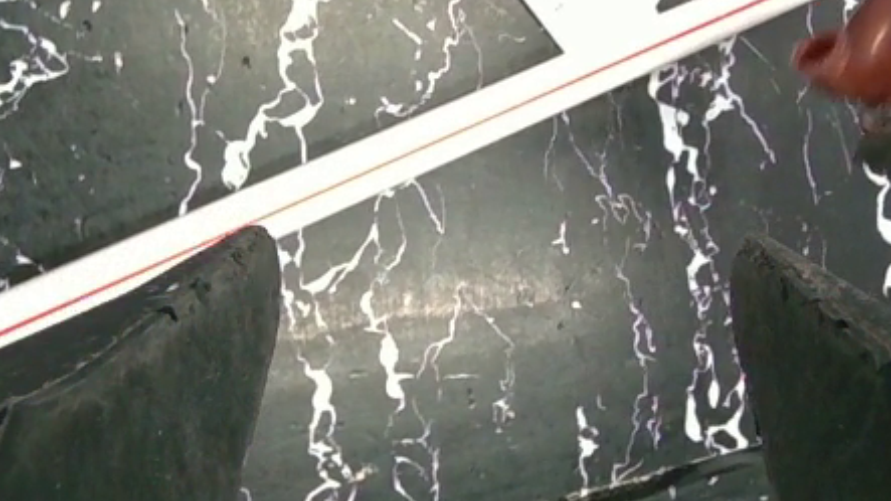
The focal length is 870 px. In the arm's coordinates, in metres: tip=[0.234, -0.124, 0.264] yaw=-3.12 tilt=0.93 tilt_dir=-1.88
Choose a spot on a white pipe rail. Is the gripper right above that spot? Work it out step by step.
White pipe rail: at (439, 135)
Going straight down, the gripper lands at: (289, 176)
Gap right in the image ≈ 0.065 m
Gap up in the image ≈ 0.017 m
Image right, in the arm's axes = (cos(yaw), sin(yaw)) = (cos(-3.12), sin(-3.12)) = (-1.000, -0.022)
Image up, in the arm's axes = (-sin(yaw), cos(yaw)) = (0.022, -1.000)
Move = gap right * image right + gap up * image up = 0.065 * (-1.000, -0.022) + 0.017 * (0.022, -1.000) = (-0.065, -0.018) m
Target = tip + move = (0.234, -0.124) + (-0.065, -0.018) = (0.169, -0.142) m
Length of the move = sqrt((-0.065)^2 + (-0.018)^2) = 0.067 m
Lined up (within 0.02 m)? 0.067 >= 0.02, so no
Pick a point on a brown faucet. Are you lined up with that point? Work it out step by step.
Brown faucet: at (859, 63)
Going straight down, the gripper lands at: (289, 176)
Gap right in the image ≈ 0.177 m
Gap up in the image ≈ 0.043 m
Image right, in the arm's axes = (cos(yaw), sin(yaw)) = (cos(-3.12), sin(-3.12)) = (-1.000, -0.022)
Image up, in the arm's axes = (-sin(yaw), cos(yaw)) = (0.022, -1.000)
Move = gap right * image right + gap up * image up = 0.177 * (-1.000, -0.022) + 0.043 * (0.022, -1.000) = (-0.176, -0.047) m
Target = tip + move = (0.234, -0.124) + (-0.176, -0.047) = (0.058, -0.171) m
Length of the move = sqrt((-0.176)^2 + (-0.047)^2) = 0.182 m
Lined up (within 0.02 m)? 0.182 >= 0.02, so no
